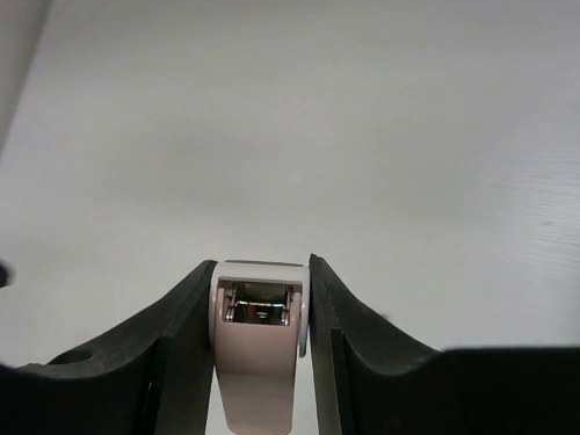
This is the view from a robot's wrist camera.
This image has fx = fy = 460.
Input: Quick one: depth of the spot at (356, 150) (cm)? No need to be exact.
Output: 44 centimetres
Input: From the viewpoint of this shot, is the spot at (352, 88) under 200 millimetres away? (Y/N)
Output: N
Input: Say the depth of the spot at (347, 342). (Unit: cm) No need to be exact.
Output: 8 centimetres
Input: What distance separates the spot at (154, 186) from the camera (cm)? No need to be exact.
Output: 56 centimetres
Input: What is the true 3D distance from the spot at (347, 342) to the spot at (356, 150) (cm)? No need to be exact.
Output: 37 centimetres
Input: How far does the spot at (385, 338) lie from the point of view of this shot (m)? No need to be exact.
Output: 0.08 metres
